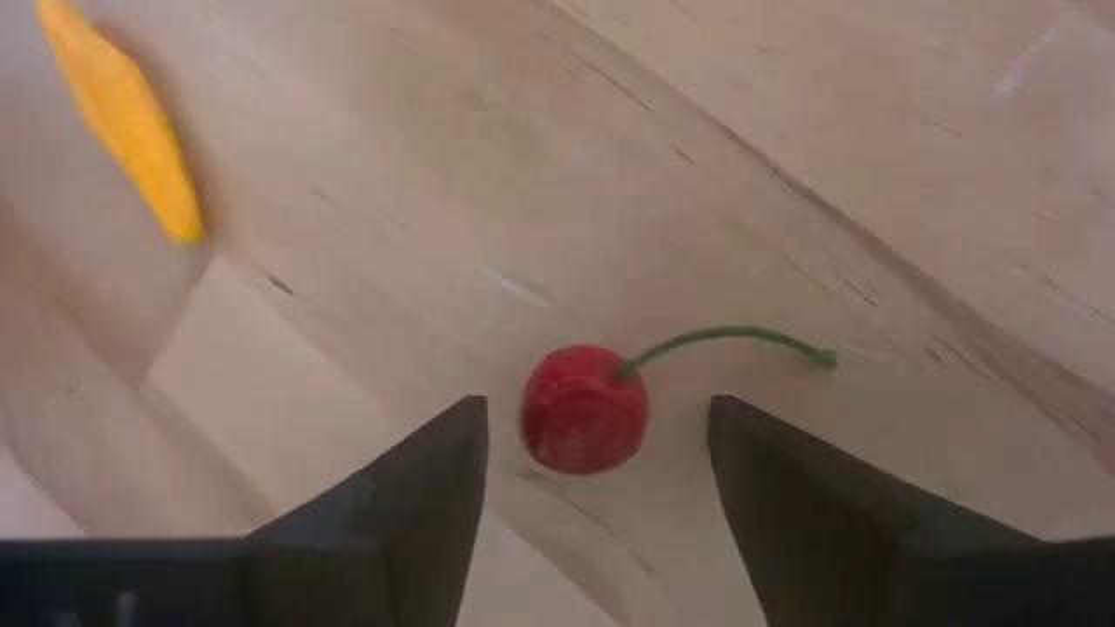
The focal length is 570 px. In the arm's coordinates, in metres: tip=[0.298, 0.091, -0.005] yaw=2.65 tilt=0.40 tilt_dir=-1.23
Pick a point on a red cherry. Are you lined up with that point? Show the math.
Red cherry: at (586, 408)
Going straight down, the gripper lands at: (608, 413)
Offset right in the picture ≈ -0.002 m
Offset up in the picture ≈ 0.004 m
Picture right, in the arm's axes = (cos(yaw), sin(yaw)) = (cos(2.65), sin(2.65)) = (-0.882, 0.472)
Picture up, in the arm's axes = (-sin(yaw), cos(yaw)) = (-0.472, -0.882)
Move = offset right × picture right + offset up × picture up = -0.002 × (-0.882, 0.472) + 0.004 × (-0.472, -0.882) = (0.000, -0.004) m
Target = tip + move = (0.298, 0.091) + (0.000, -0.004) = (0.298, 0.087) m
Length of the move = √(0.000² + (-0.004)²) = 0.004 m
Lined up (within 0.02 m)? 0.004 < 0.02, so yes
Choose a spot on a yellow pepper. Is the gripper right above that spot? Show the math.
Yellow pepper: at (117, 105)
Going straight down, the gripper lands at: (608, 413)
Offset right in the picture ≈ -0.116 m
Offset up in the picture ≈ 0.066 m
Picture right, in the arm's axes = (cos(yaw), sin(yaw)) = (cos(2.65), sin(2.65)) = (-0.882, 0.472)
Picture up, in the arm's axes = (-sin(yaw), cos(yaw)) = (-0.472, -0.882)
Move = offset right × picture right + offset up × picture up = -0.116 × (-0.882, 0.472) + 0.066 × (-0.472, -0.882) = (0.071, -0.113) m
Target = tip + move = (0.298, 0.091) + (0.071, -0.113) = (0.369, -0.022) m
Length of the move = √(0.071² + (-0.113)²) = 0.133 m
Lined up (within 0.02 m)? 0.133 ≥ 0.02, so no
